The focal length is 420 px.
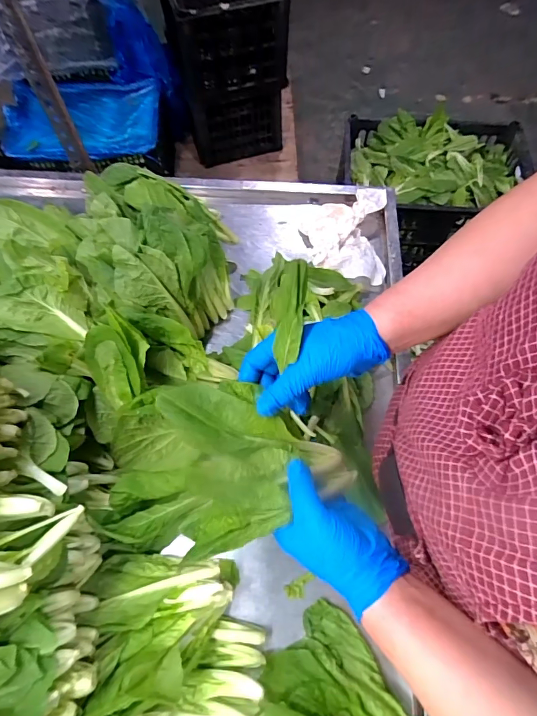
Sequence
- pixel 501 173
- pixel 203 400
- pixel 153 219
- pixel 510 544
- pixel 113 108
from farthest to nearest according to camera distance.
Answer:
pixel 113 108 → pixel 501 173 → pixel 153 219 → pixel 203 400 → pixel 510 544

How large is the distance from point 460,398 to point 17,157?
1.318 meters

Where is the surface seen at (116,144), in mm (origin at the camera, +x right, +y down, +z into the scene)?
(-432, -610, 1173)

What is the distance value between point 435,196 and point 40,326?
2.868ft

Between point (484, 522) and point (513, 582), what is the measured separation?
0.108 ft

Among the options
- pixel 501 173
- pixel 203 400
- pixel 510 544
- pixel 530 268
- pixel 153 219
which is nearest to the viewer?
pixel 510 544

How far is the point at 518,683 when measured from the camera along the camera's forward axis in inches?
11.36

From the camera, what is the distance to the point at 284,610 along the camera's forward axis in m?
0.474

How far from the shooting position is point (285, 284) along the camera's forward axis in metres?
0.379

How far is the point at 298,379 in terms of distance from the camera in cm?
37.6

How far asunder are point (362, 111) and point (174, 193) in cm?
143.9

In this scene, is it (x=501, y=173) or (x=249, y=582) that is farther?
(x=501, y=173)

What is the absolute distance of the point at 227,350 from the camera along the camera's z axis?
0.568 m

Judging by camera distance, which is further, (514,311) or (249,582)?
(249,582)

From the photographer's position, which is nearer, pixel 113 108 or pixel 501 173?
pixel 501 173

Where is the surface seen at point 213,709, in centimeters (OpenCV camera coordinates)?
(-5.3, 33.9, 41.1)

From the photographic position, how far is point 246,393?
16.01 inches

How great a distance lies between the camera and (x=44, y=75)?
54.1 centimetres

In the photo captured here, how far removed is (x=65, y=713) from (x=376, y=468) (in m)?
0.348

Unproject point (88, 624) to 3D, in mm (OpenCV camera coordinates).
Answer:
(-171, 251, 399)

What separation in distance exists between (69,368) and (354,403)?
35.3 cm

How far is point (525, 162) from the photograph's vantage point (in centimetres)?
102.6

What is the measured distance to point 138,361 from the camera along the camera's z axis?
1.509ft
